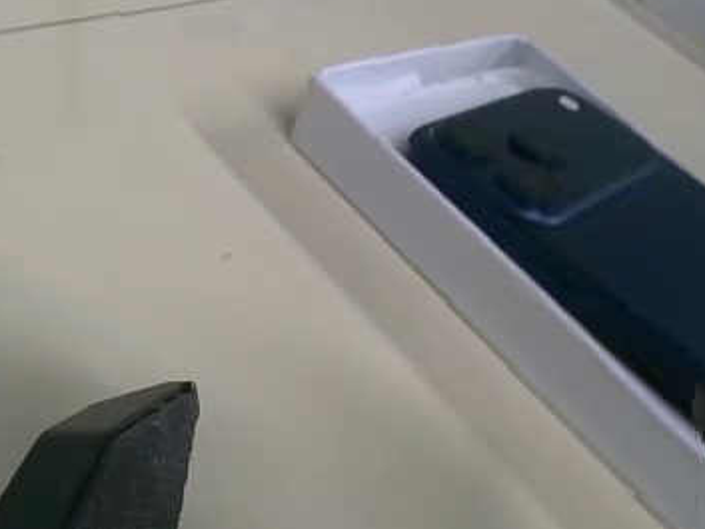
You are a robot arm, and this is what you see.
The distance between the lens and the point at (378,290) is eighteen centimetres.
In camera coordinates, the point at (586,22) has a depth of thirty-four centimetres.
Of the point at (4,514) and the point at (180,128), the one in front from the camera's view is the point at (4,514).
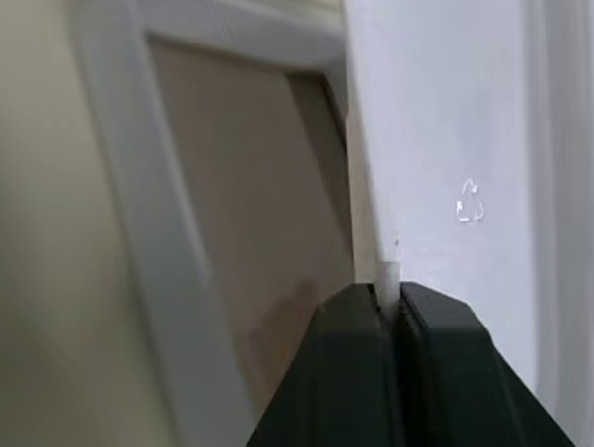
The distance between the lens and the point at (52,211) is sixteen centimetres.
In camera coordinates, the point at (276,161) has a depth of twenty-two centimetres.
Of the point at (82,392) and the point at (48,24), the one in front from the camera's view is the point at (82,392).
